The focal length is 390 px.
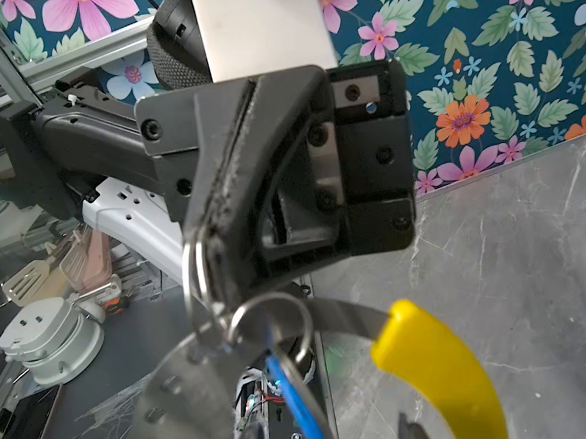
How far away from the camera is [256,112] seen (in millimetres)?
115

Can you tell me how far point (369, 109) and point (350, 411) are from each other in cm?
40.3

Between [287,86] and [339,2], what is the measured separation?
0.546 metres

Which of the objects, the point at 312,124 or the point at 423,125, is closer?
the point at 312,124

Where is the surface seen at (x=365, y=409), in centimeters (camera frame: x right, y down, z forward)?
(8.8, 21.1, 45.8)

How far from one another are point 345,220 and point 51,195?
35.3 cm

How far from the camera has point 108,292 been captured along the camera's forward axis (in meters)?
0.783

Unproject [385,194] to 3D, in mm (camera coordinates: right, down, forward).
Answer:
(38, -9, 154)

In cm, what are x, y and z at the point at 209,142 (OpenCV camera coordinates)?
(-2.2, -2.0, 10.8)

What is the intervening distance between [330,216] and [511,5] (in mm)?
664

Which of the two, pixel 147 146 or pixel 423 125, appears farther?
pixel 423 125

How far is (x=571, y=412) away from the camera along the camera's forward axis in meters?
0.372

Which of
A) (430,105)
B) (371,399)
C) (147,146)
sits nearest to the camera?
(147,146)

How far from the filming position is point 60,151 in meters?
0.361

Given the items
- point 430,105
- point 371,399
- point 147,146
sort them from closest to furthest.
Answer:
1. point 147,146
2. point 371,399
3. point 430,105

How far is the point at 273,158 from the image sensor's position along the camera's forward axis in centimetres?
10.7

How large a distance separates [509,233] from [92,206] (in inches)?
21.59

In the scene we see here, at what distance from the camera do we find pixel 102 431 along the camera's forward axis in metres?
0.575

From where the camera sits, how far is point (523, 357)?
1.409 feet

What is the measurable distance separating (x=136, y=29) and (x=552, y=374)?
66.3 centimetres

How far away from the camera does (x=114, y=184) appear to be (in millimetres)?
423

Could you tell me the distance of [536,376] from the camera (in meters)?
0.409

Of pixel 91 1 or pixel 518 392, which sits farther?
pixel 91 1
